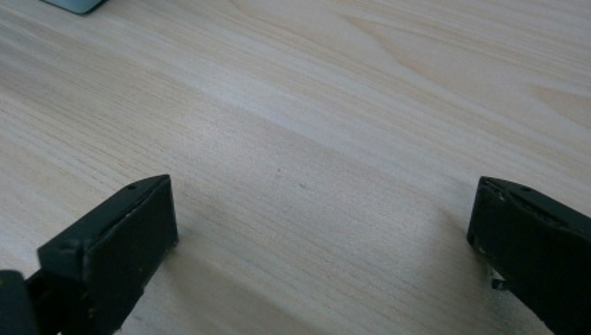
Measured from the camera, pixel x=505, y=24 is 0.181 m away.
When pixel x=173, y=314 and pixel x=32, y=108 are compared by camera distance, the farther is pixel x=32, y=108.
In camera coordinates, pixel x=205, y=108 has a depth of 0.155 m.
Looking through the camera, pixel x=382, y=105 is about 0.155 m away.
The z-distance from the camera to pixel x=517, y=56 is 0.169 m.
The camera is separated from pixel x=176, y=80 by 0.164 m.
